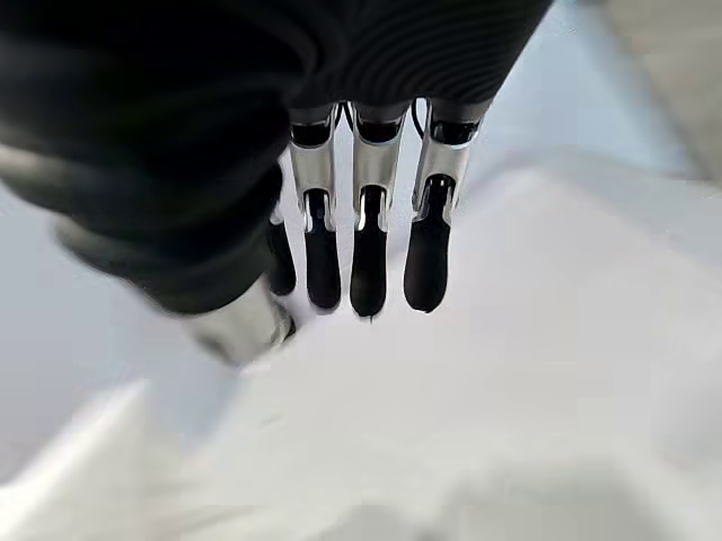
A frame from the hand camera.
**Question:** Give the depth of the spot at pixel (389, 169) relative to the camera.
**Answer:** 13.5 cm

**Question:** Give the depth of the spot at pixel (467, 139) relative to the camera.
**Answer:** 11.5 cm

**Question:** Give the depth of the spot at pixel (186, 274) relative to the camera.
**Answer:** 8.3 cm

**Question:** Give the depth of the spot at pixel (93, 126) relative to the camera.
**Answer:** 4.0 cm

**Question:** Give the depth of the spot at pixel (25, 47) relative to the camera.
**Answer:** 3.4 cm

